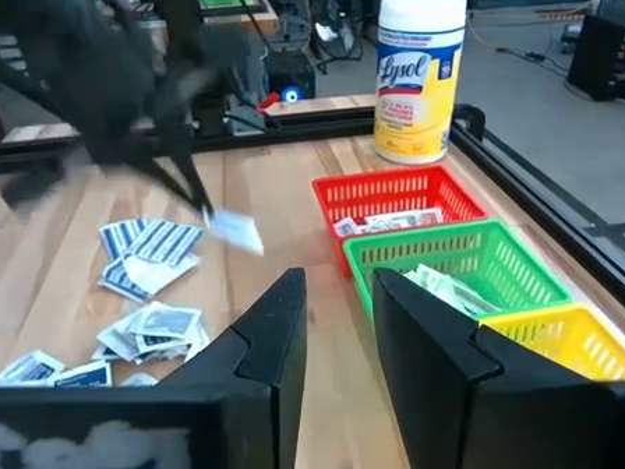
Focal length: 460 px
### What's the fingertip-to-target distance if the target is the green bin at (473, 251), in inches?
Roughly 14.0 in

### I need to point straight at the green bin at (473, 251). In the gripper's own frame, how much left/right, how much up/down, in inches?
Right 5.8 in, down 5.1 in

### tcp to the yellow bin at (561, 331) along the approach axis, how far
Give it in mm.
Roughly 188 mm

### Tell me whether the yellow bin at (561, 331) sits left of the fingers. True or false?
False

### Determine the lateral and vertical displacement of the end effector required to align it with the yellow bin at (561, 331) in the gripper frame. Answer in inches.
Right 7.0 in, down 5.6 in

